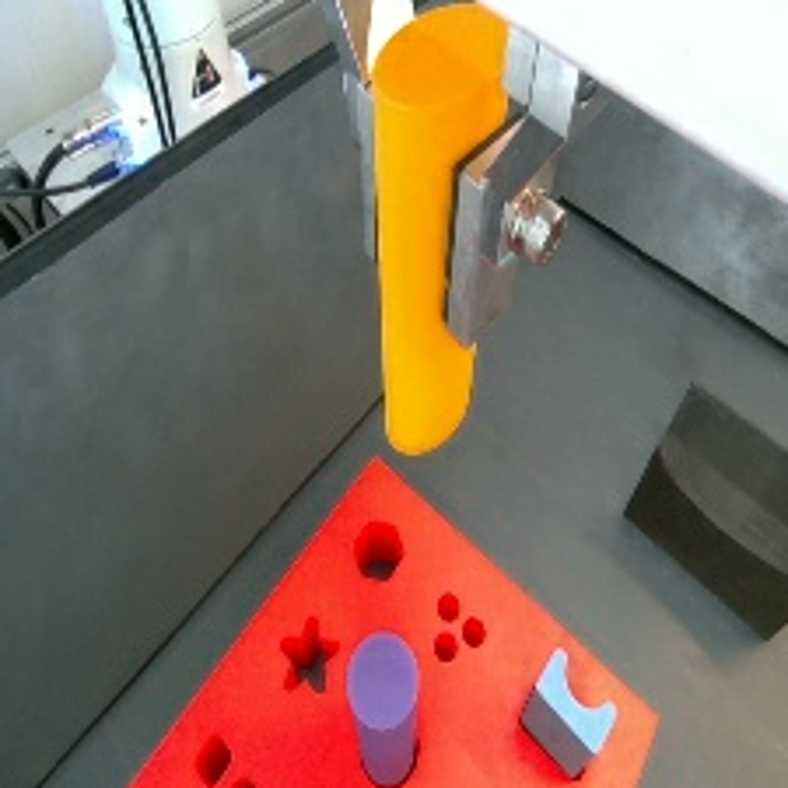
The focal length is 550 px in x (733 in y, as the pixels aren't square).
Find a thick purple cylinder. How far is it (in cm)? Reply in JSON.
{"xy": [383, 674], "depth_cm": 25.0}
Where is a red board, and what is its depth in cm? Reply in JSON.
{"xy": [257, 744], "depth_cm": 32.9}
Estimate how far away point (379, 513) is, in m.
0.400
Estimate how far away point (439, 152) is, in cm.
11.8
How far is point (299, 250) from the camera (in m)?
0.459
